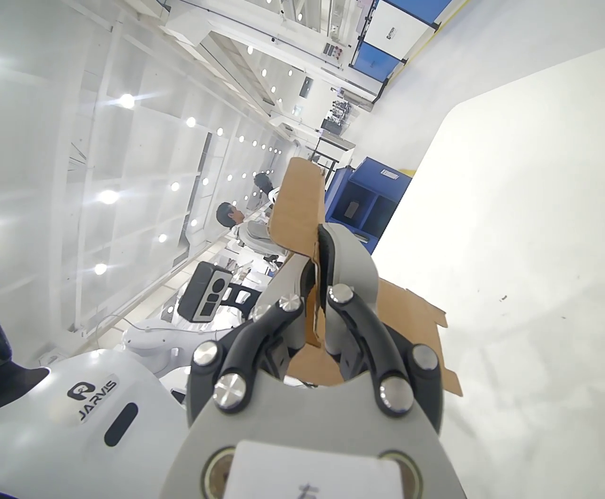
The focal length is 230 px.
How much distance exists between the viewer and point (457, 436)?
0.284 metres

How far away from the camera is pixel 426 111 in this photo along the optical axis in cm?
278.9

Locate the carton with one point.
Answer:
(297,212)

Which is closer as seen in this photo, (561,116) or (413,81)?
(561,116)

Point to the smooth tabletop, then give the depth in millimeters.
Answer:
(496, 212), 384 millimeters

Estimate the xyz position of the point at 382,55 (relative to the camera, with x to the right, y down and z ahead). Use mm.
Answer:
(1364, -3773, 4653)

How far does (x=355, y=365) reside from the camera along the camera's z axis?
0.254 ft

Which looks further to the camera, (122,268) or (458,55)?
(122,268)

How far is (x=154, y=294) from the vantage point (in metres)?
4.916

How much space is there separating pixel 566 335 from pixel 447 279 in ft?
0.654

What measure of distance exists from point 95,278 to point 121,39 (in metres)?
3.835

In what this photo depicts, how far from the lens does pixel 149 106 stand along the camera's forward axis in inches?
146.14

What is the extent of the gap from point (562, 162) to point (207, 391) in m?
0.472

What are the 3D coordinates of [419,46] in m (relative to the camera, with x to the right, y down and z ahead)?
(1.928, -3.601, 4.186)

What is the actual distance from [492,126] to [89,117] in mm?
4577

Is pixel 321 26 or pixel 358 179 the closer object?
pixel 358 179

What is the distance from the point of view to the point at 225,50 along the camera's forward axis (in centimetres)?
474.3

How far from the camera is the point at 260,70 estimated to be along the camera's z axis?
18.820 feet

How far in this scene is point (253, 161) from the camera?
7.113m
